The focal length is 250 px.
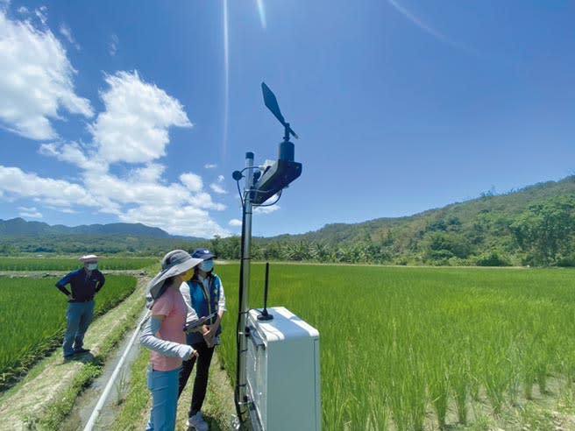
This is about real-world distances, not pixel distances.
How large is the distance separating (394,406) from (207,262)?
2144 mm

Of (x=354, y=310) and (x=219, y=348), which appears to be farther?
(x=354, y=310)

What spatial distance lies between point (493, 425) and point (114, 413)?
3761mm

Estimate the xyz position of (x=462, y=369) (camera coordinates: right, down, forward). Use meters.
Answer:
(1.91, 1.68, 2.77)

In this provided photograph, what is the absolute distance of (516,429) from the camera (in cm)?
219

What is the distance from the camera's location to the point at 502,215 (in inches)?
2378

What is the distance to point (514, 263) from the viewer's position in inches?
1457

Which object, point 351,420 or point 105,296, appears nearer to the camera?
point 351,420

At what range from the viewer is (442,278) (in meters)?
14.4

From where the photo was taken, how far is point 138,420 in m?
2.59

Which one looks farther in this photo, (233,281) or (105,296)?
(233,281)

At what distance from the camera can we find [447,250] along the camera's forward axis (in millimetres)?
49625

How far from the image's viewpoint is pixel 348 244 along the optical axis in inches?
3113

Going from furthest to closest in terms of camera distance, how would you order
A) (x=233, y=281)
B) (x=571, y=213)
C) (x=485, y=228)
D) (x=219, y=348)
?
(x=485, y=228) → (x=571, y=213) → (x=233, y=281) → (x=219, y=348)

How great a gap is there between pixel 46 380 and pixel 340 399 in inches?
157

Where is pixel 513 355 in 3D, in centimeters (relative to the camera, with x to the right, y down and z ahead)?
(271, 168, 303)

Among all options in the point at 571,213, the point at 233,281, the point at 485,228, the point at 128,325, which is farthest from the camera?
the point at 485,228

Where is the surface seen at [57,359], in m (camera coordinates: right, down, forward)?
(-3.75, 2.35, 4.12)

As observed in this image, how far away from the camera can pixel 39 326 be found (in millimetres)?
4992

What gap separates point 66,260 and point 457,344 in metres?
45.6

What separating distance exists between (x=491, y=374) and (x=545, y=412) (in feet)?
1.45

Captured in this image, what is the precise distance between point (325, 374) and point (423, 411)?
2.97 ft

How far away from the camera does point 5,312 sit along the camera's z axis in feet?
19.4
